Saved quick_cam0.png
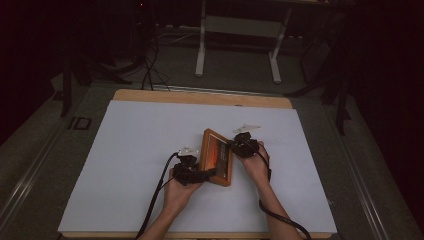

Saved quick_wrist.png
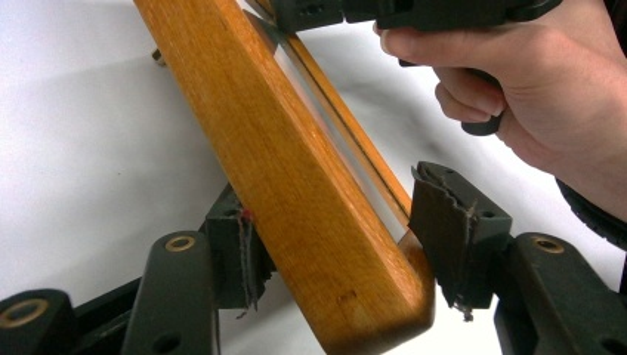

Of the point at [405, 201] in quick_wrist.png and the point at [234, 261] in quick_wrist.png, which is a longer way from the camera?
the point at [405, 201] in quick_wrist.png
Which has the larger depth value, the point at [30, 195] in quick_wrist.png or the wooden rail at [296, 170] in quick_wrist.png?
the point at [30, 195] in quick_wrist.png
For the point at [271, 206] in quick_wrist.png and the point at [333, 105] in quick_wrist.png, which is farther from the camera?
the point at [333, 105] in quick_wrist.png
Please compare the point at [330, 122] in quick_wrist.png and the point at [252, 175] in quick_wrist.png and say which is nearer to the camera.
the point at [252, 175] in quick_wrist.png
